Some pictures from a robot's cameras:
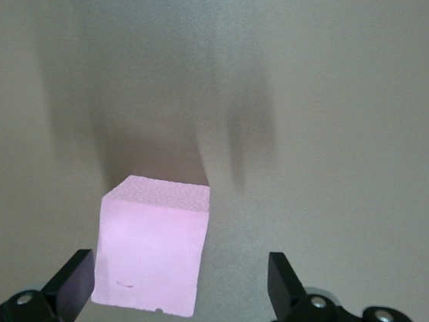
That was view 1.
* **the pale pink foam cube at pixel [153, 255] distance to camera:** 6.4 inches
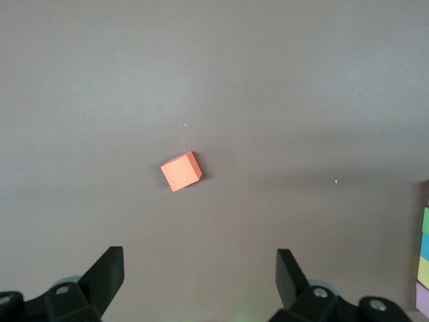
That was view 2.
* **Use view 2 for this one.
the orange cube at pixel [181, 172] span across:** 3.0 inches
